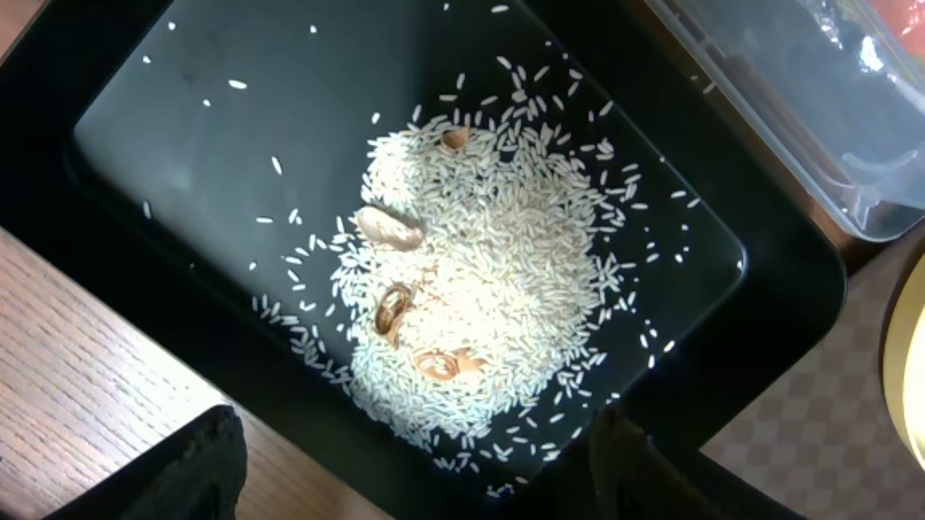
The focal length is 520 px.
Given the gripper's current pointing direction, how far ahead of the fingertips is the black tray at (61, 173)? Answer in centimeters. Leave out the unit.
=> 12.0
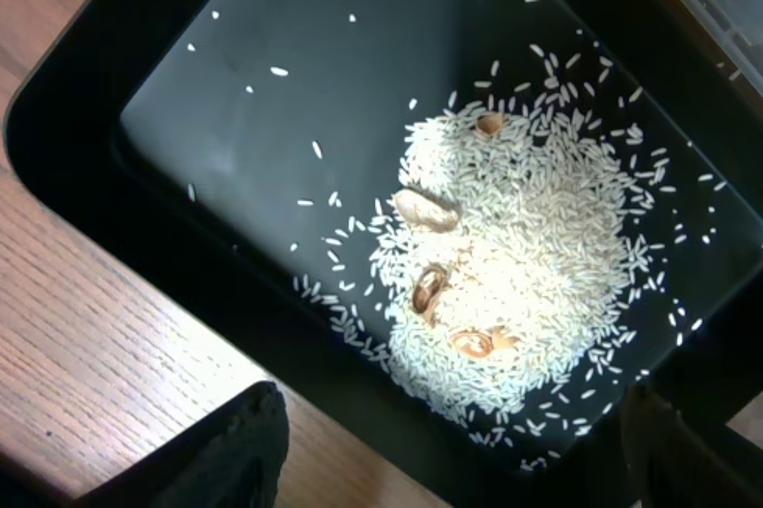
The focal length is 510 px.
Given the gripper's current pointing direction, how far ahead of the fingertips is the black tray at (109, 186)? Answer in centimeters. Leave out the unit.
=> 11.1
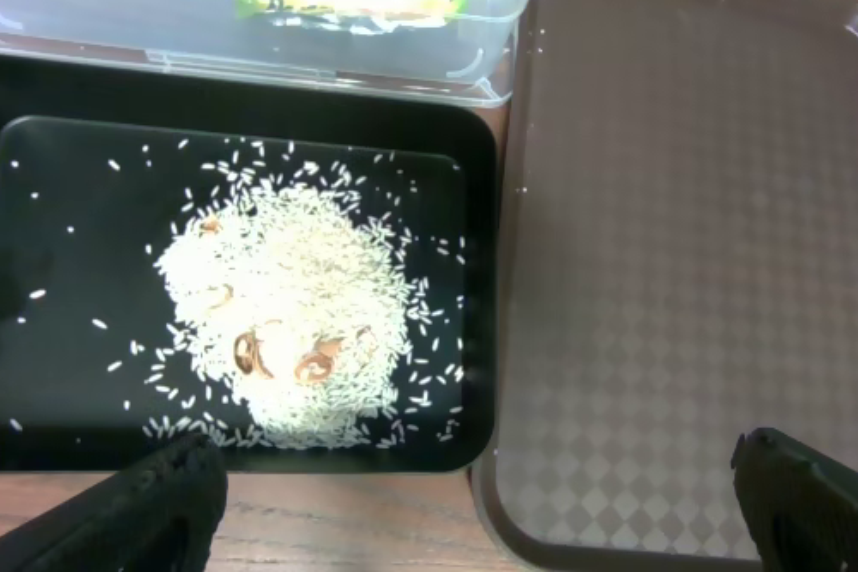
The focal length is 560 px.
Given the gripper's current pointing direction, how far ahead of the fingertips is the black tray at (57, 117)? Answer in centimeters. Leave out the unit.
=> 22.8
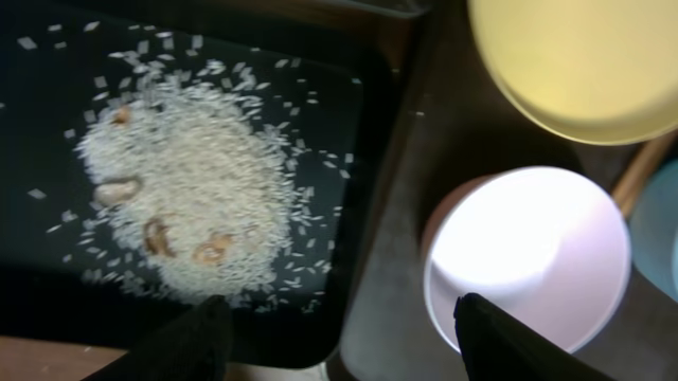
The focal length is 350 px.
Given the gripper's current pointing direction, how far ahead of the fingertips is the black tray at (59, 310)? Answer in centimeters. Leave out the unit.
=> 7.8
